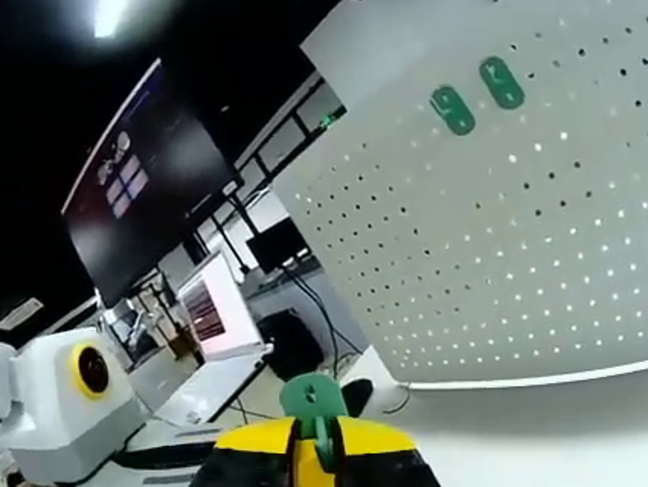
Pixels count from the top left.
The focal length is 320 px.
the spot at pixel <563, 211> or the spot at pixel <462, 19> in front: the spot at pixel <563, 211>
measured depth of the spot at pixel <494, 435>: 275 mm
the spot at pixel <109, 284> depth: 747 mm
